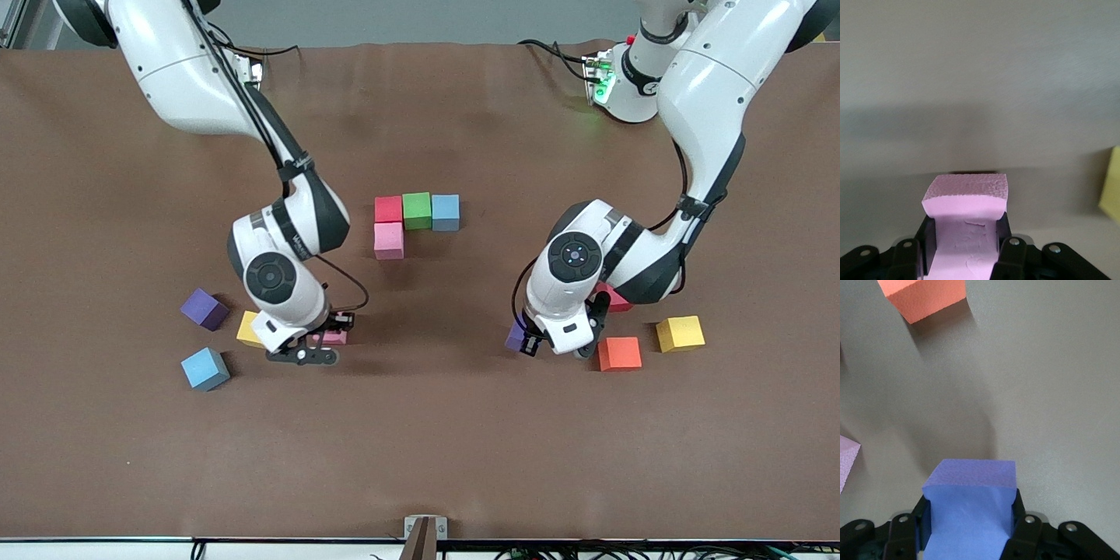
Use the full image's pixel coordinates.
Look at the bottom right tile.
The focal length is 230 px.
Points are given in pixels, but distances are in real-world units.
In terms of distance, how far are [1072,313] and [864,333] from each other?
201 mm

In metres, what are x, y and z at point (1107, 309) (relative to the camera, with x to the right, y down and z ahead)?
(0.123, -0.107, 0.215)

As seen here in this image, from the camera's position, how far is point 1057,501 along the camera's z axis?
0.23 metres

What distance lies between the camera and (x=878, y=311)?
21.6 cm

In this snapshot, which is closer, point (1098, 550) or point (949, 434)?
point (1098, 550)

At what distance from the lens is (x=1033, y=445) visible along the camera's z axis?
0.23m

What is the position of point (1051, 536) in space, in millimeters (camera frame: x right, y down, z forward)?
(35, 57, 108)

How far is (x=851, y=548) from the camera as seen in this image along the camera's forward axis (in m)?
0.10

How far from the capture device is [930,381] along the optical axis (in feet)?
0.73

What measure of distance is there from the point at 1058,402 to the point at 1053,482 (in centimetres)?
8.3

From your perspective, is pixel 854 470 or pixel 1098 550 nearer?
pixel 1098 550

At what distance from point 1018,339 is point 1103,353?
85mm

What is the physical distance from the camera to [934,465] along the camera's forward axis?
0.756ft

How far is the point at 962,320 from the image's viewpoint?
217mm

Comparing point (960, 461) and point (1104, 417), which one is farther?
point (1104, 417)

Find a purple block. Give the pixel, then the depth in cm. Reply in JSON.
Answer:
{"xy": [970, 505], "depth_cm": 13.2}

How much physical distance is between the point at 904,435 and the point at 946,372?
0.247 feet

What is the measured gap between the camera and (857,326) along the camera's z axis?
0.714 feet
